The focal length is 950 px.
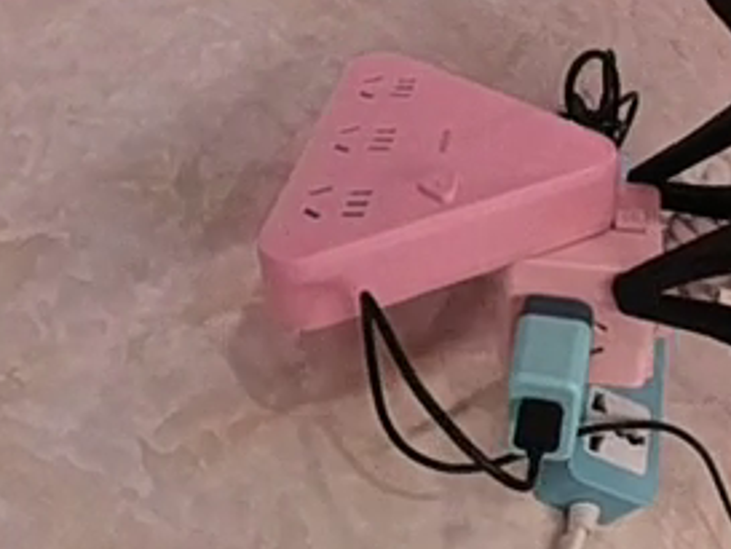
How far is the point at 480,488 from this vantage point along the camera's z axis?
39.7 centimetres

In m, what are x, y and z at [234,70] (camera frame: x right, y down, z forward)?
(-0.064, -0.101, 0.459)

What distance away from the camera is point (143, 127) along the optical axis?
0.420 m

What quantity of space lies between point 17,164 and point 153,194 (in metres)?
0.061

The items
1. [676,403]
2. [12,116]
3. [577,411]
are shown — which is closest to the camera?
[577,411]

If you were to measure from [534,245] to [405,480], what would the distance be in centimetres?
11.5

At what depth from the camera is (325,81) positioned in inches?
18.83

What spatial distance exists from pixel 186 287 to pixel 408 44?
0.684 feet

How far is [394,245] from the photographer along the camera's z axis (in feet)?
1.055

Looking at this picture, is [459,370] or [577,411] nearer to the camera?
[577,411]

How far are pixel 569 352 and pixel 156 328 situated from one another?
0.537ft

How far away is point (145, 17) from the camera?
454mm

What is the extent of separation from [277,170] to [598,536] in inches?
8.82

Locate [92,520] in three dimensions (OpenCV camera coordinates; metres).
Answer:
(-0.100, 0.089, 0.328)

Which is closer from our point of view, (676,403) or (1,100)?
(1,100)

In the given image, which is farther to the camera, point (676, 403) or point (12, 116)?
point (676, 403)

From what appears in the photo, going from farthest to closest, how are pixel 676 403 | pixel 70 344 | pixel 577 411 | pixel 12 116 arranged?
pixel 676 403
pixel 12 116
pixel 70 344
pixel 577 411

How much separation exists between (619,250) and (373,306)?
0.311ft

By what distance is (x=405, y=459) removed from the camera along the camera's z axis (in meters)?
0.391

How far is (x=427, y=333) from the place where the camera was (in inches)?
16.75

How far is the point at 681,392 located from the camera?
47.3 cm

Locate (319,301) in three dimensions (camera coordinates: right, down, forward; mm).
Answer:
(-15, 9, 322)

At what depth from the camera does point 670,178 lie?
375mm
